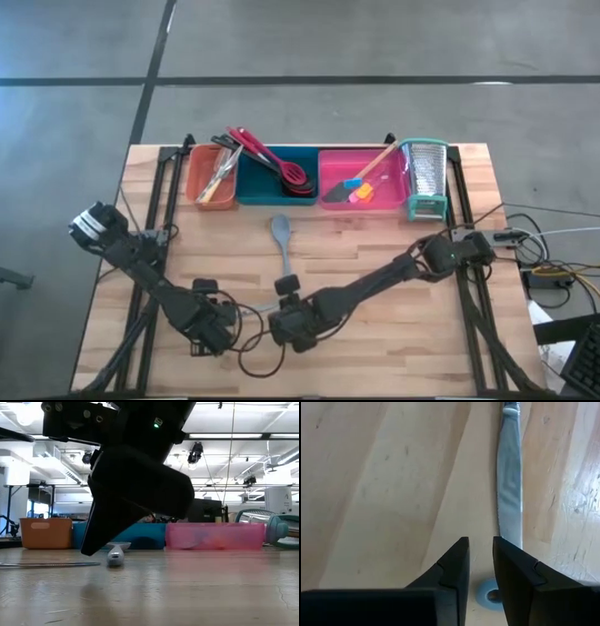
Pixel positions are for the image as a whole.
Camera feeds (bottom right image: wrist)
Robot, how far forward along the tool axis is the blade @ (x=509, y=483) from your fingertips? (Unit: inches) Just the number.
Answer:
1.6
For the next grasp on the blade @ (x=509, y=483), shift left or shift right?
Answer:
right
